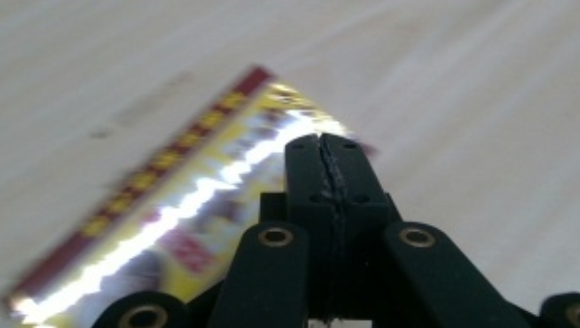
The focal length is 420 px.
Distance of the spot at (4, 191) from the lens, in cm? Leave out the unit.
17
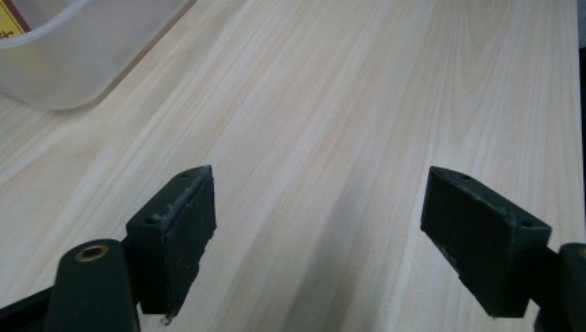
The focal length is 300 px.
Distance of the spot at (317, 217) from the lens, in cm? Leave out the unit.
14
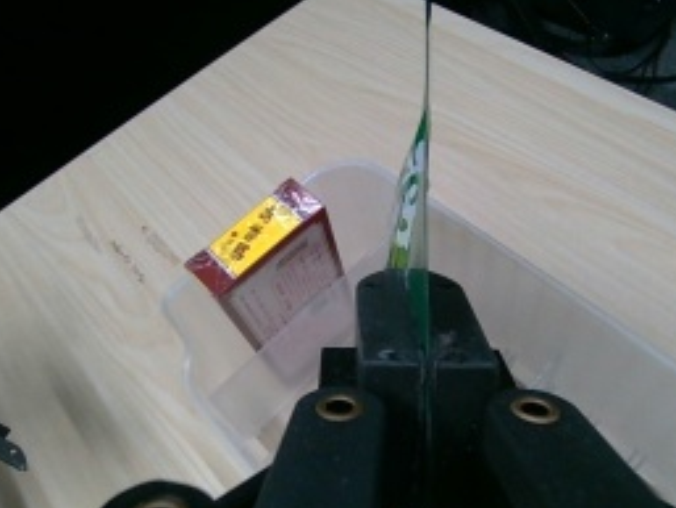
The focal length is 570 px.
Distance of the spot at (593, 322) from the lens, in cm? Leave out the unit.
22
